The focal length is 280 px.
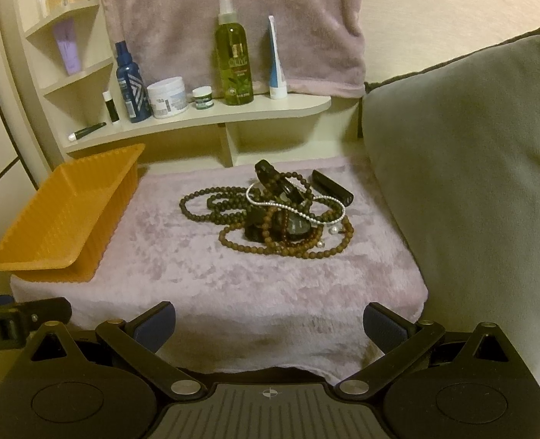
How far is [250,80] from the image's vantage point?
16.59 inches

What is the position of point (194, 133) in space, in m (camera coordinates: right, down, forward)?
(-0.147, -0.168, 0.533)

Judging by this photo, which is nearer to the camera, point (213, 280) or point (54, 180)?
point (213, 280)

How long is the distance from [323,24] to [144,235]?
418 millimetres

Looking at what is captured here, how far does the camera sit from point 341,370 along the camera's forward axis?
0.275 meters

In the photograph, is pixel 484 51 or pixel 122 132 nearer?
pixel 484 51

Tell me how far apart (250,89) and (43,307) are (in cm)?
41.2

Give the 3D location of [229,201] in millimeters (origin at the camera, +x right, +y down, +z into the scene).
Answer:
(-55, -25, 393)

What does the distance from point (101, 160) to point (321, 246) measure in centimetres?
40.9

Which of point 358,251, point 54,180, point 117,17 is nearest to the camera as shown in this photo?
point 358,251

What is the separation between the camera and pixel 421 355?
64mm

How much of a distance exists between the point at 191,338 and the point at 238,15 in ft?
1.530

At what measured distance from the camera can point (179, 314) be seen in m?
0.289

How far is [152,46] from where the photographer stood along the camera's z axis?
0.404 m

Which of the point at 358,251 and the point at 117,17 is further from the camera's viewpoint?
the point at 117,17

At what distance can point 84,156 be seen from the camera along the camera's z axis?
0.496 metres

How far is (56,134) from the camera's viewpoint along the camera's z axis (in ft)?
1.414

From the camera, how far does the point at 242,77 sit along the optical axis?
1.339 feet

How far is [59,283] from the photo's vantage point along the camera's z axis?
318 mm

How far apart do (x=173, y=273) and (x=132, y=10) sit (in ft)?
1.454

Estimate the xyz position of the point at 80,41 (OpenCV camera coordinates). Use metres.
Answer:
(-0.360, -0.347, 0.382)

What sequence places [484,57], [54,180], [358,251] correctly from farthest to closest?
[54,180] → [358,251] → [484,57]

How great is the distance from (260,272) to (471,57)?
335mm
